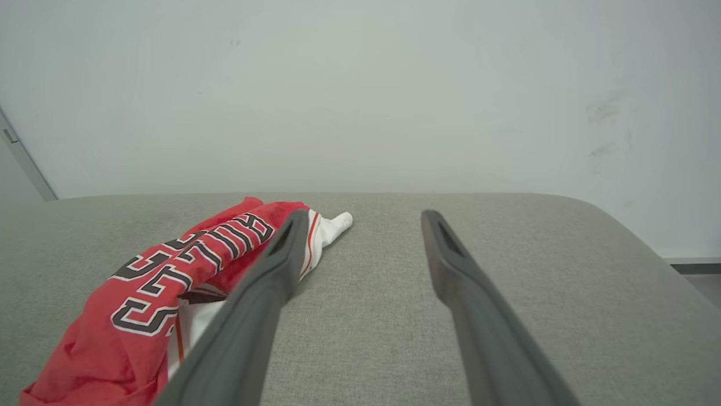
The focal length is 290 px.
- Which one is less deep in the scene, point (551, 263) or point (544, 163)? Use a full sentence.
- Between point (551, 263) and point (544, 163), the lens is nearest to point (551, 263).
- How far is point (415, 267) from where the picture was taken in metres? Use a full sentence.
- The camera sees point (415, 267) at a depth of 0.323 m.
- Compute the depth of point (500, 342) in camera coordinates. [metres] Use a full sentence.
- The z-distance from the camera to point (500, 342) is 0.062 m.
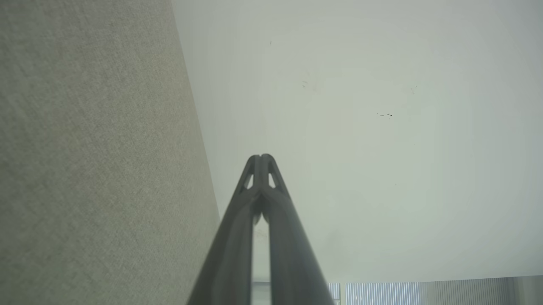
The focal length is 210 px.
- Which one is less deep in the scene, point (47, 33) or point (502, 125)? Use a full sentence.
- Between point (47, 33) and point (502, 125), the lens is nearest to point (47, 33).
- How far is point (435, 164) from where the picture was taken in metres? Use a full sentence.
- The camera sees point (435, 164) at a depth of 0.724 m.
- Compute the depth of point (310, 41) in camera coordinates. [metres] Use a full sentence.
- The z-distance from the camera to point (310, 41) is 0.508 m.
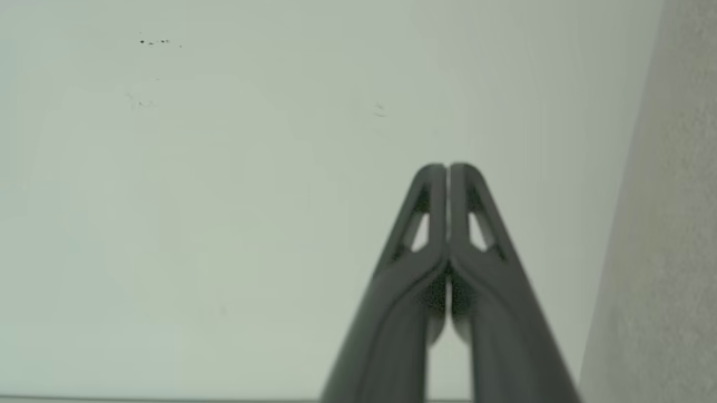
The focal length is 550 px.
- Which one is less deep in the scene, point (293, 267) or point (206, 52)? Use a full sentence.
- Between point (293, 267) and point (206, 52), the lens is nearest to point (206, 52).
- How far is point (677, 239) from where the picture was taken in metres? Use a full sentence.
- The camera sees point (677, 239) at a depth of 0.303 m.
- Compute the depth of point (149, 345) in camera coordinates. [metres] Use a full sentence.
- The z-distance from the camera to point (149, 345) is 0.917 m.
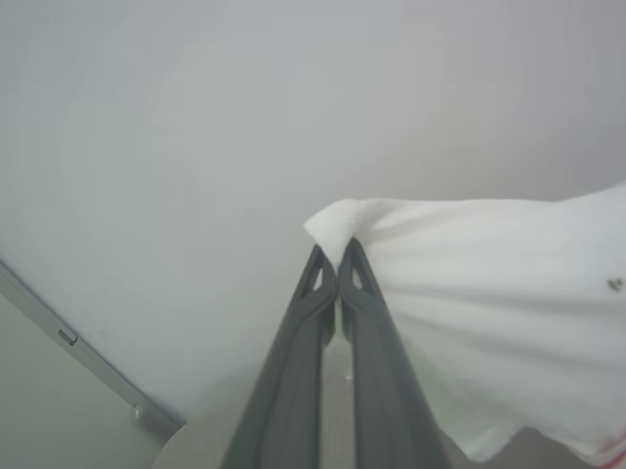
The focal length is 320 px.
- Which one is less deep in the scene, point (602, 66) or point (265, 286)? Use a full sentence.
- Between point (602, 66) and point (265, 286), the lens is nearest to point (602, 66).
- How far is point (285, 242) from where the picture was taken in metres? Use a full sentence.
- The camera sees point (285, 242) at a depth of 0.483 m.
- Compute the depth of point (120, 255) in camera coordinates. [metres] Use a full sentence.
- The z-distance from the camera to point (120, 255) is 0.522 m.
